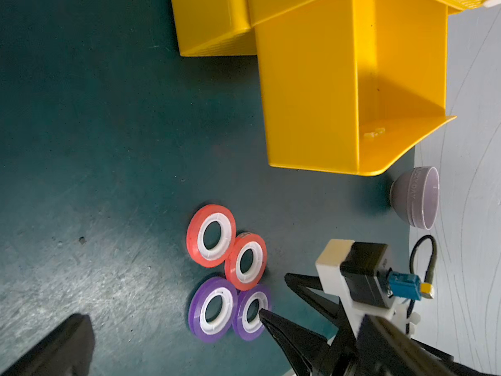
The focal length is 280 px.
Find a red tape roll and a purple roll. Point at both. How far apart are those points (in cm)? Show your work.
Red tape roll: at (210, 214), depth ≈ 24.0 cm
Purple roll: at (216, 287), depth ≈ 25.0 cm
Offset in the image plane ≈ 6.3 cm
Depth offset = 25.0 - 24.0 = 1.0 cm
Straight-line distance = sqrt(offset in the image plane^2 + depth offset^2) = sqrt(6.3^2 + 1.0^2) = 6.4 cm
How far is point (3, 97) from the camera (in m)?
0.15
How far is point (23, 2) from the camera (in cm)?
15.1
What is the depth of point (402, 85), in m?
0.26
